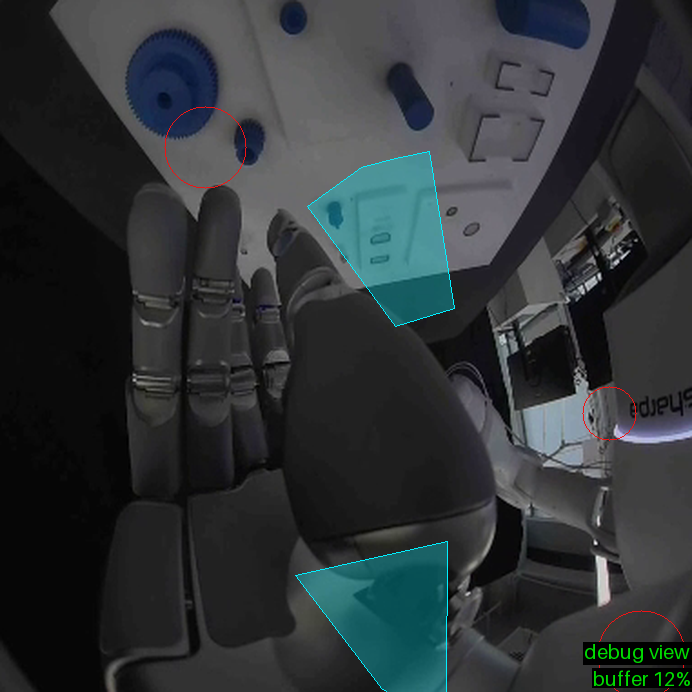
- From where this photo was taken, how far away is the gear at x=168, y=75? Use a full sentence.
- The gear at x=168, y=75 is at a depth of 7.6 cm.
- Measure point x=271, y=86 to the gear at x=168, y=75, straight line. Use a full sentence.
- In the real scene, point x=271, y=86 and the gear at x=168, y=75 are separated by 6.2 cm, point to point.
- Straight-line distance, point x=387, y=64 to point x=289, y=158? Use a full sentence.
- In the real scene, point x=387, y=64 and point x=289, y=158 are separated by 9.6 cm, point to point.
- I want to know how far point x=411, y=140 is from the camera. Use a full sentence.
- The distance from the camera to point x=411, y=140 is 17.1 cm.
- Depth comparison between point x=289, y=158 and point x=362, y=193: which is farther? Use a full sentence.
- When point x=289, y=158 and point x=362, y=193 are compared by camera distance, the farther is point x=362, y=193.
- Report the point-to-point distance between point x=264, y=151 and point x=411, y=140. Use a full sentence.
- The distance separating point x=264, y=151 and point x=411, y=140 is roughly 12.1 cm.
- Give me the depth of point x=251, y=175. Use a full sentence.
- From the look of it, point x=251, y=175 is 17.3 cm from the camera.
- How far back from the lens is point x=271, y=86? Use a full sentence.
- Measured from the camera, point x=271, y=86 is 10.7 cm away.
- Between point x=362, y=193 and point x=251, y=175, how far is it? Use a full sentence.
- Point x=251, y=175 and point x=362, y=193 are 10.4 cm apart.
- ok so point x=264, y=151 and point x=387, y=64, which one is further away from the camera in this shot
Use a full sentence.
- Looking at point x=264, y=151 and point x=387, y=64, the one further back is point x=264, y=151.
